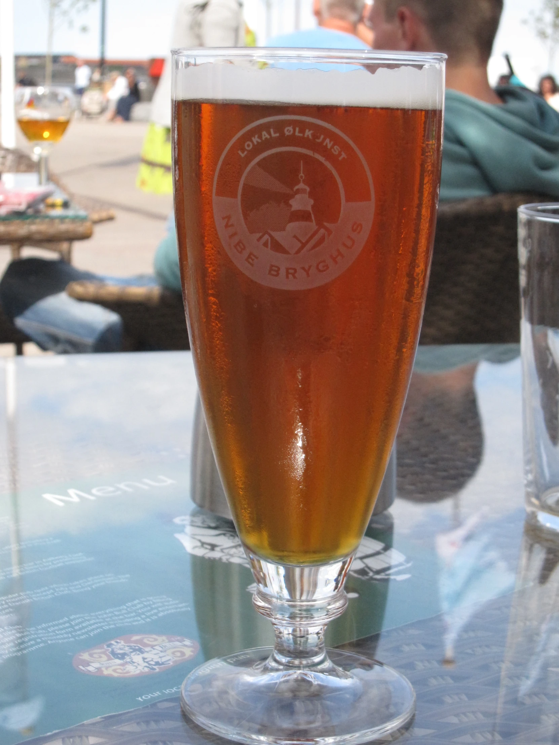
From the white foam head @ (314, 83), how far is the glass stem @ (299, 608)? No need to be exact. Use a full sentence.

The distance separating the white foam head @ (314, 83) and the glass stem @ (299, 608) is roughly 15 centimetres.

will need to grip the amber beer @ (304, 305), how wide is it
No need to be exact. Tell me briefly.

The amber beer @ (304, 305) is roughly 6 centimetres across.

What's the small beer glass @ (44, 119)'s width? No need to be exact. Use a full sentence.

To fit around the small beer glass @ (44, 119), the fingers should spread 8 centimetres.

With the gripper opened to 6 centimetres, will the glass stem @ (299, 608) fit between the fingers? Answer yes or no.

yes

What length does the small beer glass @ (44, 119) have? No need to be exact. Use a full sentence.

The physical length of the small beer glass @ (44, 119) comes to roughly 15 centimetres.

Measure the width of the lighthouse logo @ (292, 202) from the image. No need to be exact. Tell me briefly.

Measured across, the lighthouse logo @ (292, 202) comes to 5 centimetres.

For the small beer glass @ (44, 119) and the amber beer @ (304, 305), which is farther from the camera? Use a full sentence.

Of the small beer glass @ (44, 119) and the amber beer @ (304, 305), the one with the larger depth is the small beer glass.

